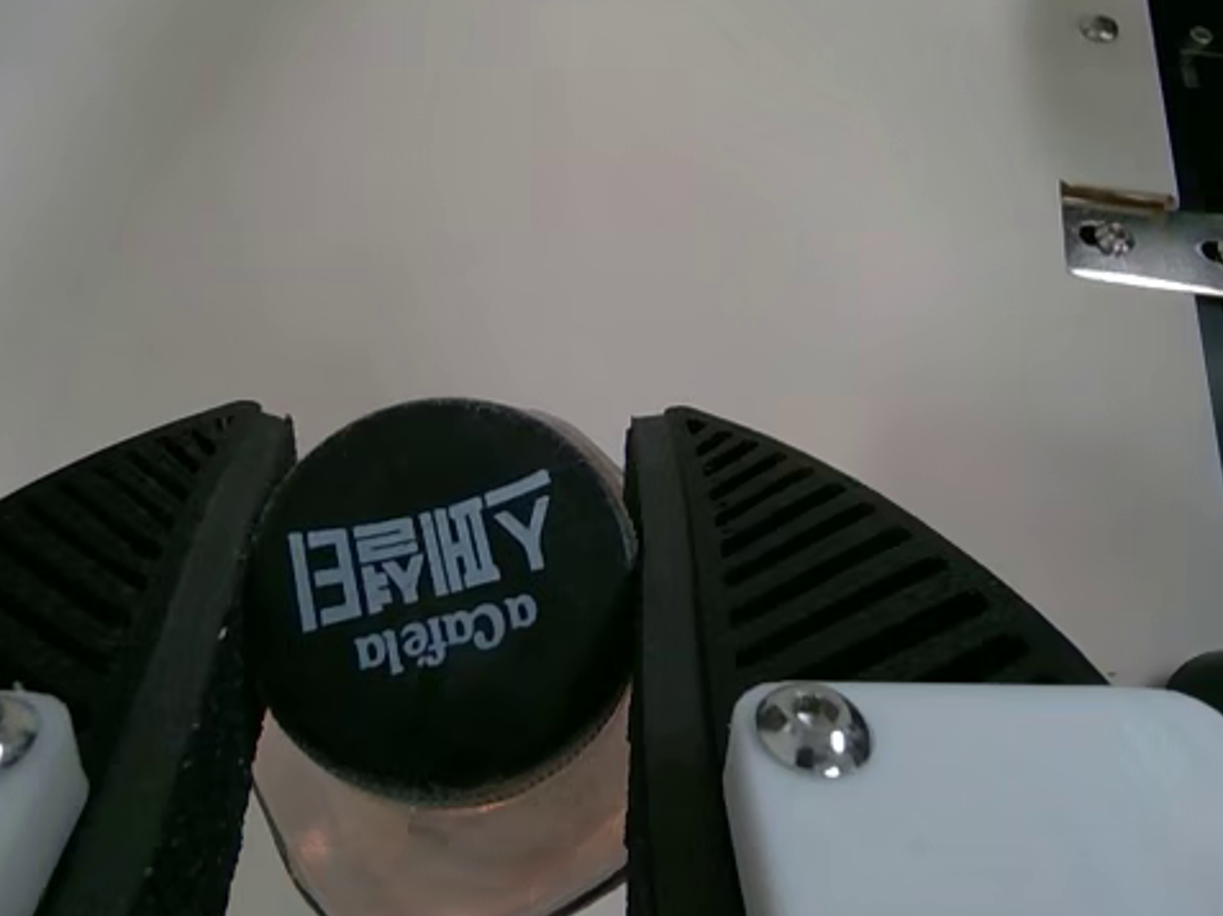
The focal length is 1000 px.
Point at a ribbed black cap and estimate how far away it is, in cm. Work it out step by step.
Location: (442, 560)
Opposite edges: (440, 401), (440, 801)
Span in pixels = 801 − 401 = 400 px
Actual span ≈ 4.0 cm
Depth = focal length × actual span / span in pixels = 1000 × 4.0 / 400 = 10.0 cm
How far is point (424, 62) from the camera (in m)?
0.374
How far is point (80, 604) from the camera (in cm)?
8.9
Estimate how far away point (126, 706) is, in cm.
7.8
